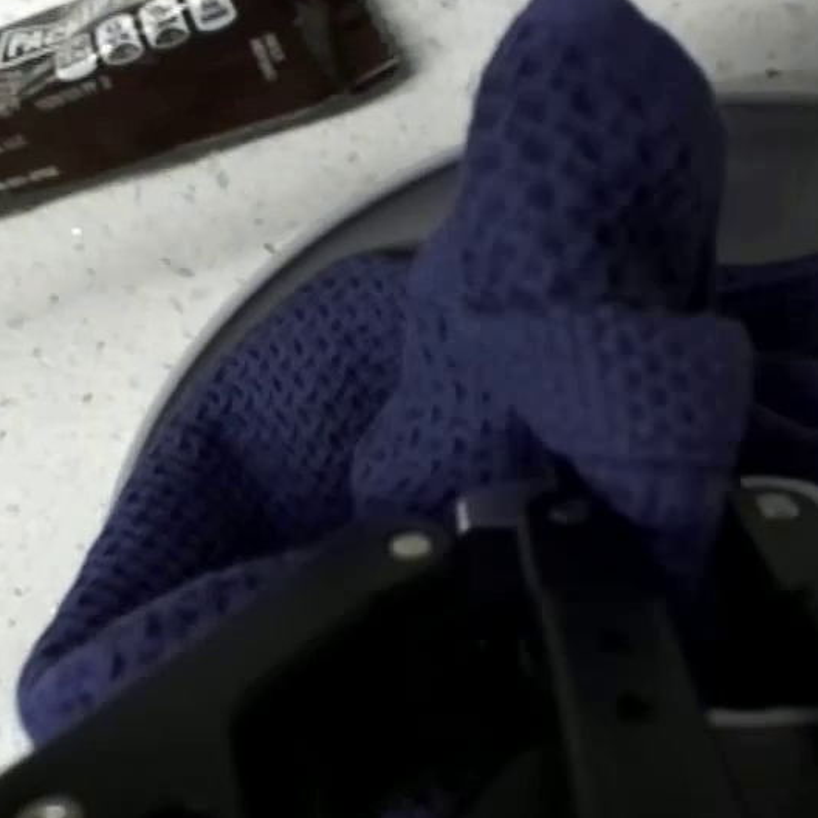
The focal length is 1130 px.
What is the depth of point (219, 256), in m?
0.24
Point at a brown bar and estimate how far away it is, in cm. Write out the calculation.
Position in the image: (225, 42)
Edges: (9, 25), (59, 185)
Size in the image = √((59 - 9)² + (185 - 25)²) = 168 px
True size ≈ 3.1 cm
Distance = focal length × true size / size in the image = 1130 × 3.1 / 168 = 20.9 cm
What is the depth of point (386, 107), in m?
0.22
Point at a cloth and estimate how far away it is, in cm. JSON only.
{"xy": [561, 341], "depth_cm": 12.8}
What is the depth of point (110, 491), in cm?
25.9
